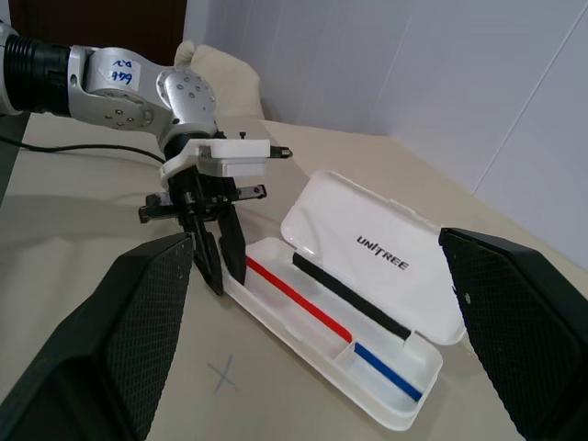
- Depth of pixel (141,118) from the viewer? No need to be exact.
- About 30 cm.
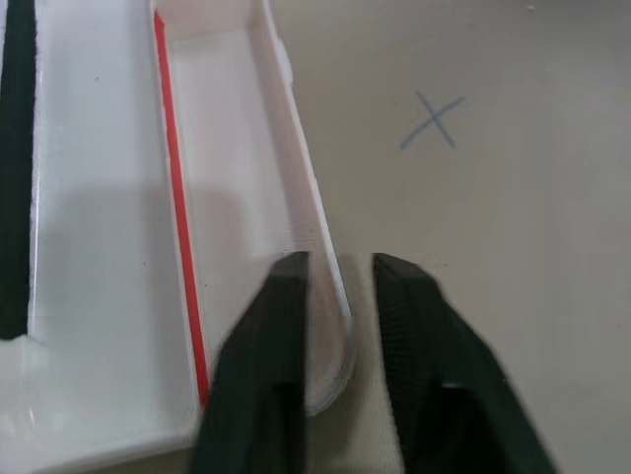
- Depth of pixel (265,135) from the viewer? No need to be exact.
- About 13 cm.
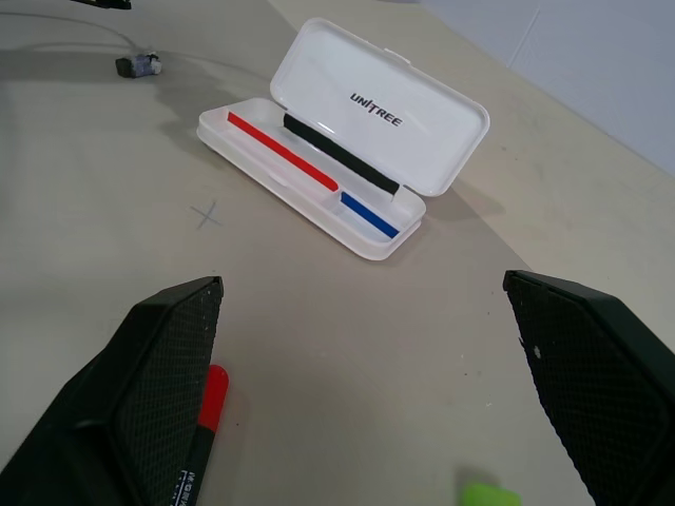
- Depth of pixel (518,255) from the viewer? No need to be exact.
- About 36 cm.
